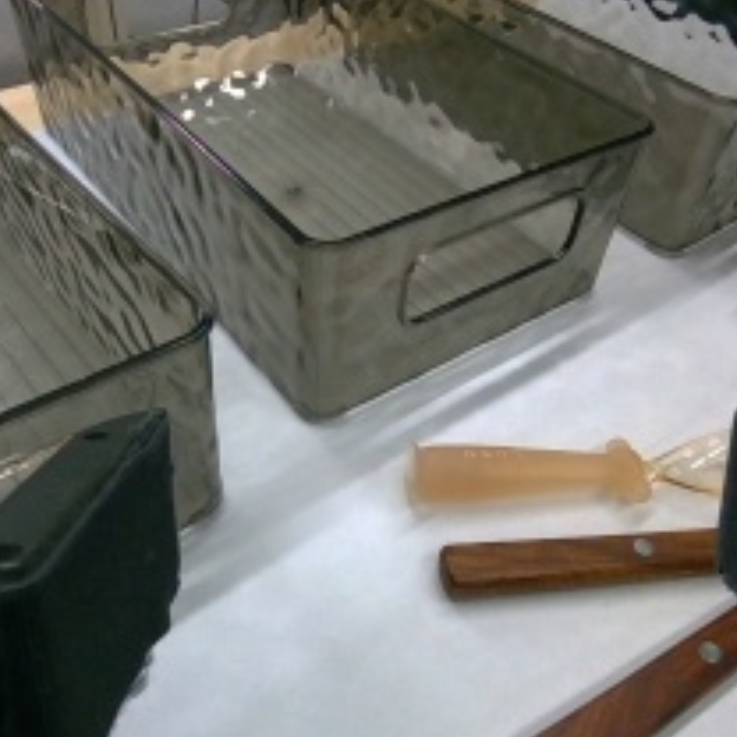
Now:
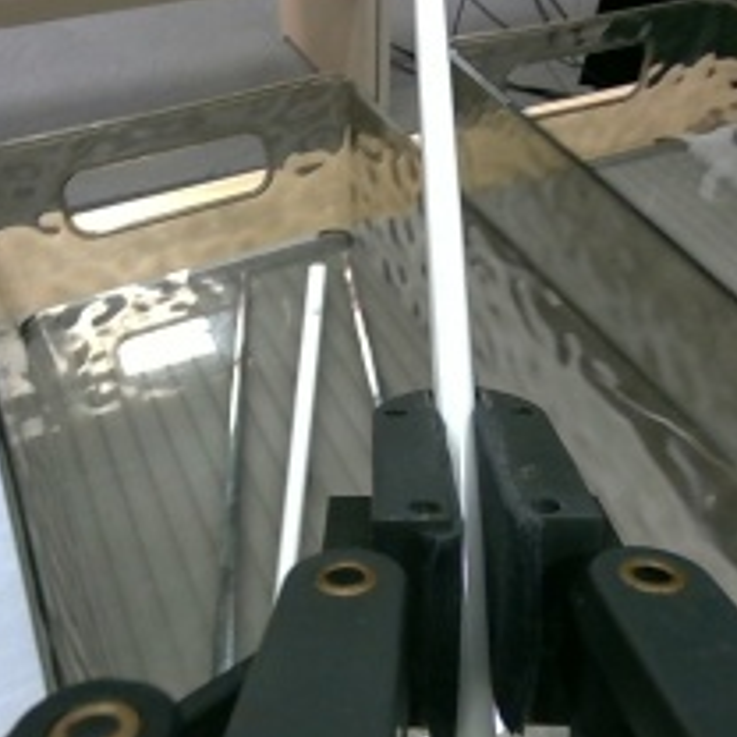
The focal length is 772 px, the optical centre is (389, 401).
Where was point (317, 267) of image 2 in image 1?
out of view
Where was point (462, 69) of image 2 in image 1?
out of view
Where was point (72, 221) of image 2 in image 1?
out of view
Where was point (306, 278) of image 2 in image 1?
out of view
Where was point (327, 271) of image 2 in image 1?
out of view
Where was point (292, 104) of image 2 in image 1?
out of view
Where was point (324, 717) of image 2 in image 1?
on the gripper
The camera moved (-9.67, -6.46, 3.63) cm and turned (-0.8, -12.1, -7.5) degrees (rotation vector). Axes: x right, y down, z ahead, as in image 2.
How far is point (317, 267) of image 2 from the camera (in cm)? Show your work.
Same point in image 1: out of view, so can't triangulate
Depth by eye: about 34.3 cm
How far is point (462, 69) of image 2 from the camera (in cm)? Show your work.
Same point in image 1: out of view, so can't triangulate
Depth by eye: about 32.0 cm
